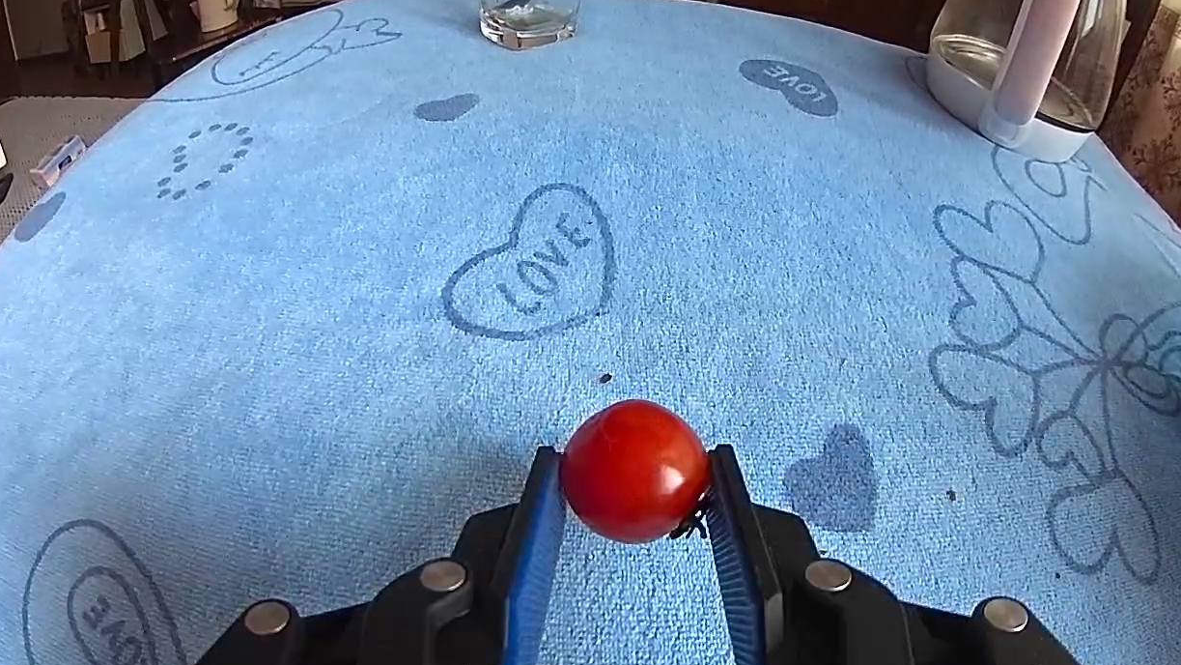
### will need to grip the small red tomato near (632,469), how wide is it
2.7 centimetres

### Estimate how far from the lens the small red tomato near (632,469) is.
10.6 centimetres

